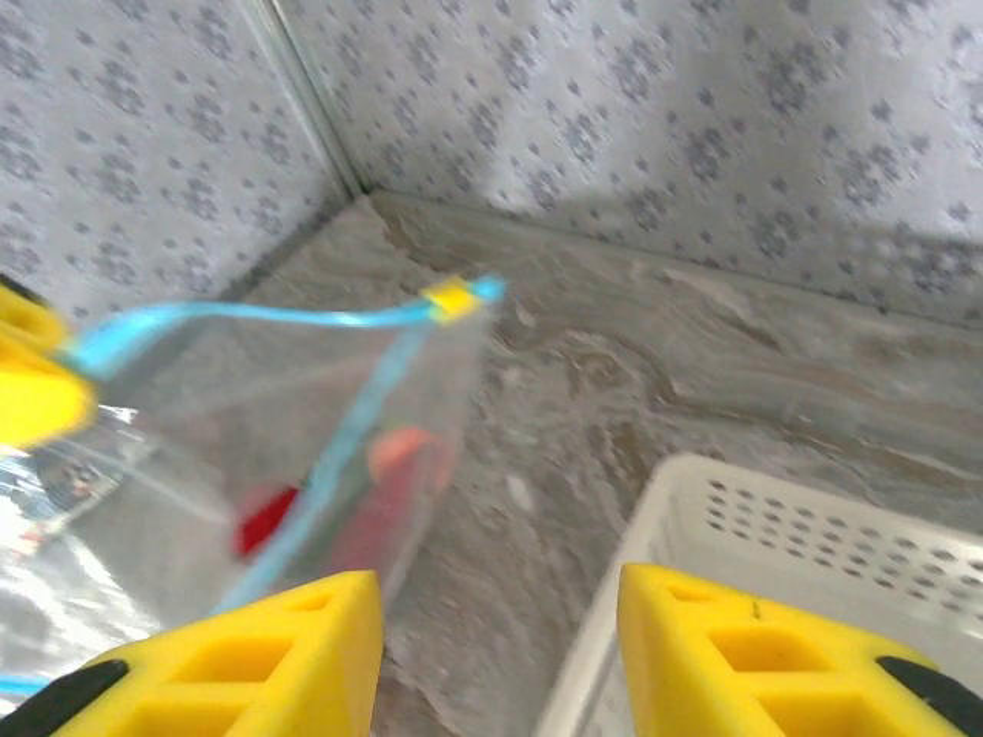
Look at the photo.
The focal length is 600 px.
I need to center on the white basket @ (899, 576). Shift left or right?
Right
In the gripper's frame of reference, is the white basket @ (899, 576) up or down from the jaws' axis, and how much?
15.1 cm down
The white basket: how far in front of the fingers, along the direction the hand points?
15.6 cm
